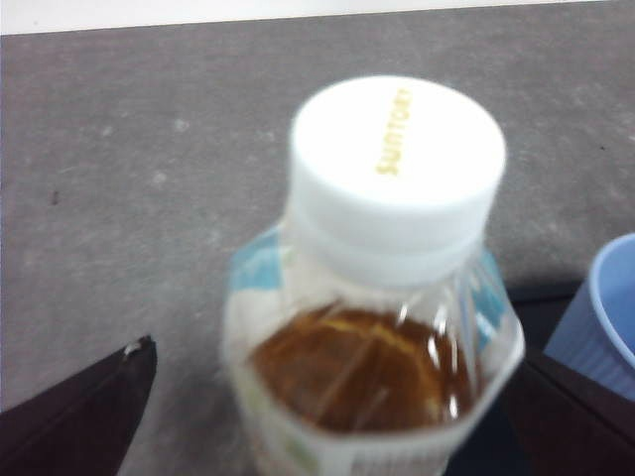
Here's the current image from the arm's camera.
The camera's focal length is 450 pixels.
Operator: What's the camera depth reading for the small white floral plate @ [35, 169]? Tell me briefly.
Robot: I don't see a small white floral plate.
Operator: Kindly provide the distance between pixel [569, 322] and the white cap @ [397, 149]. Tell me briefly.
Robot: The actual distance between pixel [569, 322] and the white cap @ [397, 149] is close to 0.11m.
